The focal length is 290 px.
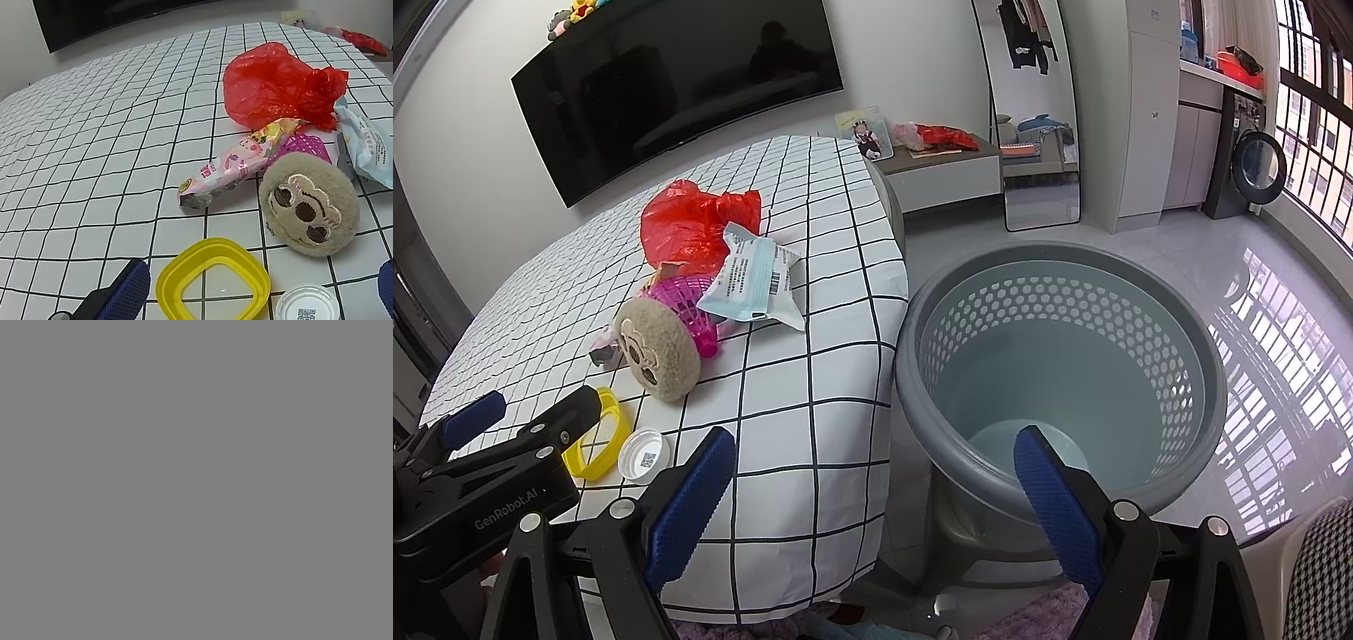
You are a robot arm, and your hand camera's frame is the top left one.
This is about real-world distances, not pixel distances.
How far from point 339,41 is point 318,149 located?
0.42m

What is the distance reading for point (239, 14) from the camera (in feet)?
4.48

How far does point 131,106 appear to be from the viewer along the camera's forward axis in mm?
454

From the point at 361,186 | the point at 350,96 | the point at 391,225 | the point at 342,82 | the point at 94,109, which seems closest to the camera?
the point at 391,225

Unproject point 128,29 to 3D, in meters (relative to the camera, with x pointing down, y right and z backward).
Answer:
(-0.723, -0.417, -1.460)

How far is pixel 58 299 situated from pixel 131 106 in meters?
0.32

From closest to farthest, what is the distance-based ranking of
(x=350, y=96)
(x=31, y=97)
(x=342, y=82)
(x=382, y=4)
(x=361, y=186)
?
1. (x=361, y=186)
2. (x=342, y=82)
3. (x=350, y=96)
4. (x=31, y=97)
5. (x=382, y=4)

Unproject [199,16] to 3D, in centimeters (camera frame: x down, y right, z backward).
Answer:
(-76.1, -2.0, -139.0)

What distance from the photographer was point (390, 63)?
1.17 meters

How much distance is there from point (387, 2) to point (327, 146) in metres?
1.52

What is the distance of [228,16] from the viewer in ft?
4.52

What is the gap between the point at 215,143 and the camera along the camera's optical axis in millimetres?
321

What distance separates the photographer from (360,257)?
0.17 metres

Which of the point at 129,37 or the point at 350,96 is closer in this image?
the point at 350,96

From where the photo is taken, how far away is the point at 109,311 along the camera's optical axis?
80 millimetres

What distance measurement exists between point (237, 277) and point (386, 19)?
1.69 m

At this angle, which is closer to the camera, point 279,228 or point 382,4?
point 279,228

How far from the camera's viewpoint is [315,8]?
1279mm

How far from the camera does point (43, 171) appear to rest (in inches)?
15.18

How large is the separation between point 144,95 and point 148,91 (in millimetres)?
17

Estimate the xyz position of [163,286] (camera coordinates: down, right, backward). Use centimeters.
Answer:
(8.8, -2.7, -18.9)

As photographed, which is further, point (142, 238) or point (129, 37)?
point (129, 37)

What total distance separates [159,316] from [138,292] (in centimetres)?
10.2
